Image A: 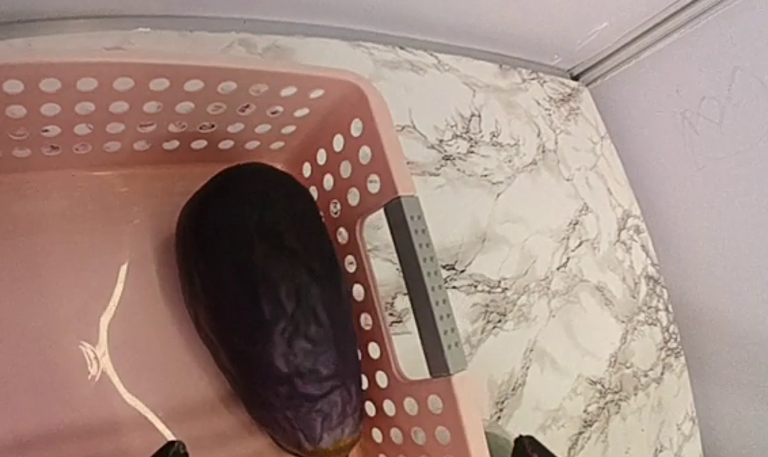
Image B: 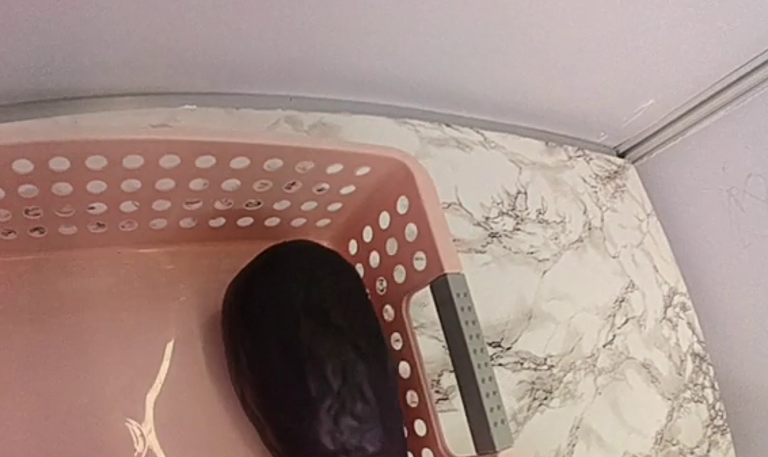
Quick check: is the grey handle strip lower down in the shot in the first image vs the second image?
no
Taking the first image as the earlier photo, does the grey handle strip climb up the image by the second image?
no
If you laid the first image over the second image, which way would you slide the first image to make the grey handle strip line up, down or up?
down
